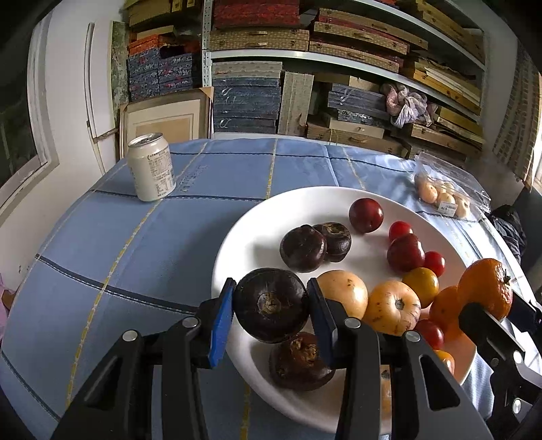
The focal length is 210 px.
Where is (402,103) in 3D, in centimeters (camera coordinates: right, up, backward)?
(74.4, 72.6, -84.6)

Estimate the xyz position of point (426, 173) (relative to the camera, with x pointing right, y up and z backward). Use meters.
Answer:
(0.300, 0.110, -0.311)

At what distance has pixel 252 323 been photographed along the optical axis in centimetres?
9.9

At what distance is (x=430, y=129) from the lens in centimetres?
84.8

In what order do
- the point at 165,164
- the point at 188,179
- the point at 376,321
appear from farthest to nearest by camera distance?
the point at 188,179
the point at 165,164
the point at 376,321

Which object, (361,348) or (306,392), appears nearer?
(361,348)

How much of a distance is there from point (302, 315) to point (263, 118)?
1194mm

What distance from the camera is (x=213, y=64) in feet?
2.82

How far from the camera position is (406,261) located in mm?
164

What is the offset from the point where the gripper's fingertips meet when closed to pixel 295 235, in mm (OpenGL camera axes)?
(20, 31, -45)

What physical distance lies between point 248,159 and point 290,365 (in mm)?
349

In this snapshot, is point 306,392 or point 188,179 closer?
point 306,392

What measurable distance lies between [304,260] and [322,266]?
0.03m

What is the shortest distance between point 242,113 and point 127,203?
1019 mm

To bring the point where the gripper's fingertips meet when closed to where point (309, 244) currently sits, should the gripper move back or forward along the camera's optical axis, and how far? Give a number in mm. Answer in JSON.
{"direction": "forward", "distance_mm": 37}

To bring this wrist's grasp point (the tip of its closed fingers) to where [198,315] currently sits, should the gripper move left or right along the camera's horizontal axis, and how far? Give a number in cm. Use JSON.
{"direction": "left", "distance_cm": 3.3}

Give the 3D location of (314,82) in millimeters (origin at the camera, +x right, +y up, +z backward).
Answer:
(257, 897, -1015)

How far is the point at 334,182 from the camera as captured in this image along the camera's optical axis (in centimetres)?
32.9

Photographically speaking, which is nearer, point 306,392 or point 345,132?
point 306,392

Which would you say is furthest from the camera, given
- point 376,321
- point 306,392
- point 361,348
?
point 376,321

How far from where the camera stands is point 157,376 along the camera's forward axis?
0.359 feet

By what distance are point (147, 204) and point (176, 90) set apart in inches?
45.73

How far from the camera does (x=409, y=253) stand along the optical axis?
0.16 meters

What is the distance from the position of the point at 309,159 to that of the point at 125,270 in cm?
35.9

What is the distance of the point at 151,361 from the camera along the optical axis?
0.06 metres

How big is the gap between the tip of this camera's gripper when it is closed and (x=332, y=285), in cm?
4.1

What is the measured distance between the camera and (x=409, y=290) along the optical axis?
130 mm
